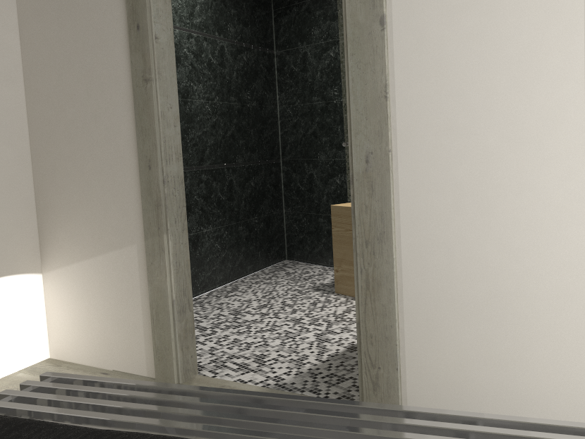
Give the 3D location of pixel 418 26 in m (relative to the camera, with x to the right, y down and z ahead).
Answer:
(0.50, -0.77, 2.38)

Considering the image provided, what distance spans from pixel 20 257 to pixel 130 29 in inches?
59.7

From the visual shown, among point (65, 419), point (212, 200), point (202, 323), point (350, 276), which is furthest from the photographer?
point (212, 200)

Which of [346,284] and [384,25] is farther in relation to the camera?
[346,284]

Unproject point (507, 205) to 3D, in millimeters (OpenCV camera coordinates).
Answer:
(835, -55, 2310)

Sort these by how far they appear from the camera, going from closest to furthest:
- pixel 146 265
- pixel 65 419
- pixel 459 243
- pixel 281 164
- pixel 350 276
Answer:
pixel 65 419
pixel 459 243
pixel 146 265
pixel 350 276
pixel 281 164

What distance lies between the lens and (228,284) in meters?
5.78

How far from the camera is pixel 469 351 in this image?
246 cm

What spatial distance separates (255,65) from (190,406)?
4.84 m

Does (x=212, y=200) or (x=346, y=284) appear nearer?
(x=346, y=284)

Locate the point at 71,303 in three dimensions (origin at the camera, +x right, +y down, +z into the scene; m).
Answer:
(-1.26, 0.48, 3.91)

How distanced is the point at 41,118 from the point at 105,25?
76 centimetres

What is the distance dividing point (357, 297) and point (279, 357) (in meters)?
1.17

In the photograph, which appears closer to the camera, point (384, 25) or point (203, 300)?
point (384, 25)

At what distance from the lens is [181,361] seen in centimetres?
344

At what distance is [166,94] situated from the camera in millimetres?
3303

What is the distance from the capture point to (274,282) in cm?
570

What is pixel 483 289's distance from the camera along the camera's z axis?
2.40 meters

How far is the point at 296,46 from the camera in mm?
6201

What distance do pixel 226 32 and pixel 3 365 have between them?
3296 millimetres

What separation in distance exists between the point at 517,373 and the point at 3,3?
3.40m

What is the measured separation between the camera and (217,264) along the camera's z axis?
5.64 meters

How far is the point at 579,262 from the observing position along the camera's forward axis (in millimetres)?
2214
